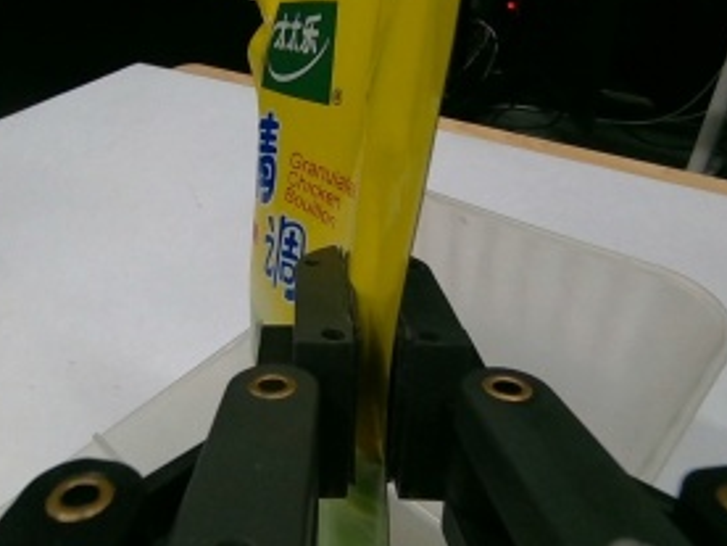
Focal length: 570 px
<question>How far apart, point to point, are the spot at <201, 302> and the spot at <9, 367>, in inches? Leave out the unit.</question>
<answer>4.2</answer>
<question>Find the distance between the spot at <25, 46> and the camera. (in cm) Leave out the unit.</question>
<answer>101.7</answer>
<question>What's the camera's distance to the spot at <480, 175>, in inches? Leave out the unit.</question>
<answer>16.1</answer>
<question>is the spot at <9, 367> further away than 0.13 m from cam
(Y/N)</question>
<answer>Y</answer>
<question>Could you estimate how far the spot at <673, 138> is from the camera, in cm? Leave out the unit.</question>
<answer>174.3</answer>
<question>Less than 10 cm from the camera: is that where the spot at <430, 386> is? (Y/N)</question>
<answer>Y</answer>
